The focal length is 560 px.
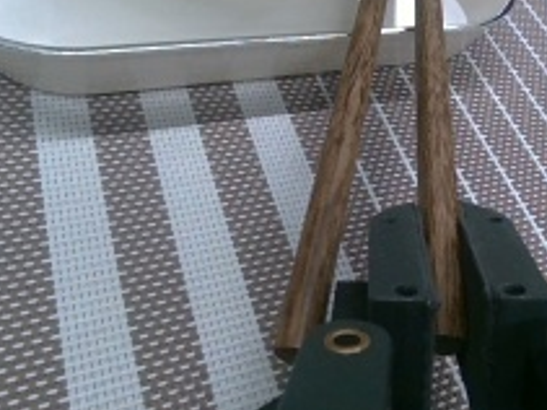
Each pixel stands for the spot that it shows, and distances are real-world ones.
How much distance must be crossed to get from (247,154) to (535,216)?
0.07 metres

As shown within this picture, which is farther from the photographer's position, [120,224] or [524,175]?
[524,175]

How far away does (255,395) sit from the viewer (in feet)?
0.34

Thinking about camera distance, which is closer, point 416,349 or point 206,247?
point 416,349

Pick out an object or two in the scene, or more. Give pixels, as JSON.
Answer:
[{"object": "small white tray", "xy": [219, 32]}]

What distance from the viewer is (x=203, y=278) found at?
11.6cm

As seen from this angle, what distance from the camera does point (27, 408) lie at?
0.327 ft

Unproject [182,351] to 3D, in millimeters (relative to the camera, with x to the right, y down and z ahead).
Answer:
(-16, 27, 107)

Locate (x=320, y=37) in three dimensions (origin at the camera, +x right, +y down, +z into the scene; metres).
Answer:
(0.011, -0.039, 0.131)

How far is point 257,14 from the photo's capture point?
163 mm

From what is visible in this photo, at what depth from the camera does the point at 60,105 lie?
0.14 metres

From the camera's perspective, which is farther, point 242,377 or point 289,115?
point 289,115

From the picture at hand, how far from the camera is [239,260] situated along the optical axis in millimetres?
119

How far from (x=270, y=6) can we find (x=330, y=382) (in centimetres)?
12.9

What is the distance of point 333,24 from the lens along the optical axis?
0.17 metres

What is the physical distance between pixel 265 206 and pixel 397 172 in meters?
0.03

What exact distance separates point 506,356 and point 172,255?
2.77 inches

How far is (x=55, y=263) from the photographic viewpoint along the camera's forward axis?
0.12 metres
